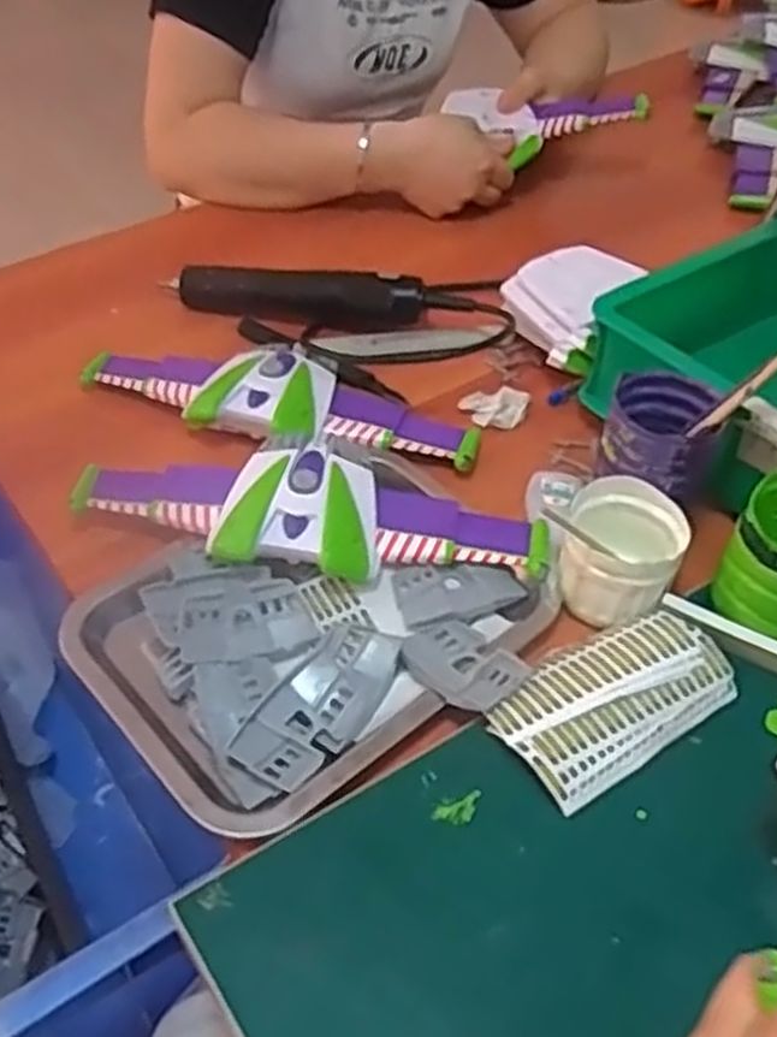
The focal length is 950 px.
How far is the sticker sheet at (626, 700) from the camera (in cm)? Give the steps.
Edges: (527, 766), (707, 634)
Physical span ≈ 11.5 cm
Span in the image = √((707 − 527)² + (766 − 634)²) = 223 px
Depth = focal length × physical span ÷ span in the image = 950 × 11.5 ÷ 223 = 49.0 cm
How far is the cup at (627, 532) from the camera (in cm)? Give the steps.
Edges: (618, 475), (618, 625)
Physical span ≈ 8.6 cm
Span in the image = 625 − 475 = 150 px
Depth = focal length × physical span ÷ span in the image = 950 × 8.6 ÷ 150 = 54.5 cm
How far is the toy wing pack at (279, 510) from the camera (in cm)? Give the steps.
Edges: (82, 471), (549, 547)
Physical span ≈ 28.9 cm
Span in the image = √((549 − 82)² + (547 − 471)²) = 473 px
Depth = focal length × physical span ÷ span in the image = 950 × 28.9 ÷ 473 = 58.0 cm
